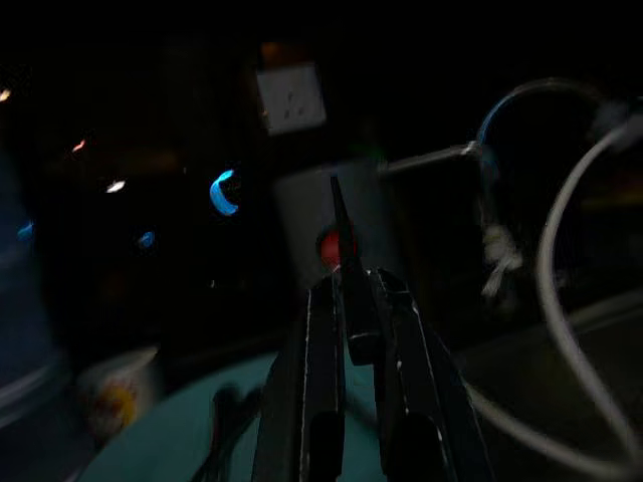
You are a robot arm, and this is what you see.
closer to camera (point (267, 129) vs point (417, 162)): point (417, 162)
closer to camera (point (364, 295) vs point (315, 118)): point (364, 295)
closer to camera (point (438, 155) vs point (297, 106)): point (438, 155)
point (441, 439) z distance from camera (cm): 6.4
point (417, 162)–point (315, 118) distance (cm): 20.2
